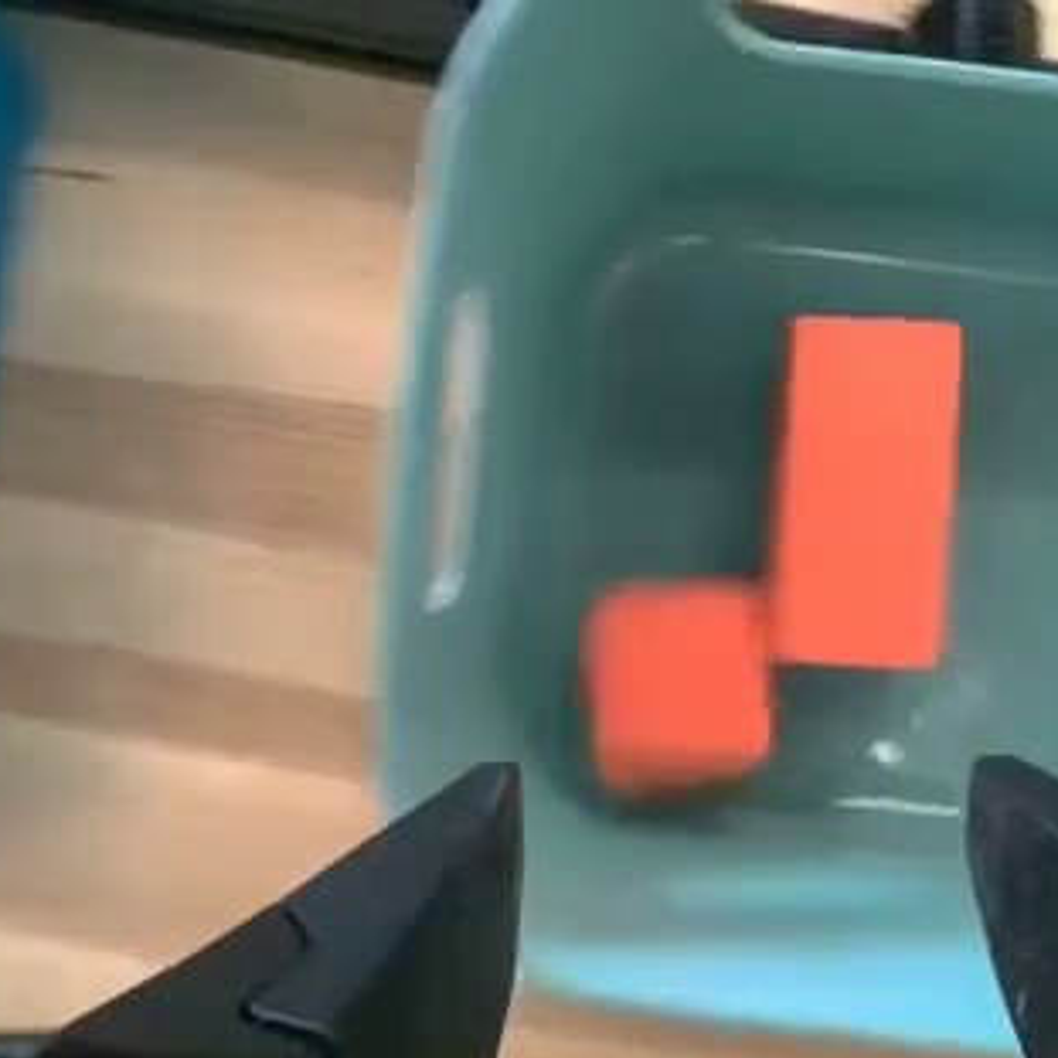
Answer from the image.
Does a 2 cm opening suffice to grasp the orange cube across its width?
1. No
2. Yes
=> 1. No
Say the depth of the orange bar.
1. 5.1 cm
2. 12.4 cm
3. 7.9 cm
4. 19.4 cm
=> 4. 19.4 cm
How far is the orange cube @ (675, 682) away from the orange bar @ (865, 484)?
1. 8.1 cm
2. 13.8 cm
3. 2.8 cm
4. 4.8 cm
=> 4. 4.8 cm
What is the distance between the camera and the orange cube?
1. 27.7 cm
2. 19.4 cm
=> 2. 19.4 cm
